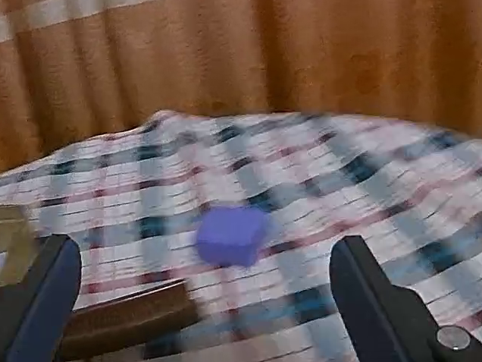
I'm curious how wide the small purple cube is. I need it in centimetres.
4.7 cm
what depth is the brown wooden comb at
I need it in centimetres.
22.4 cm
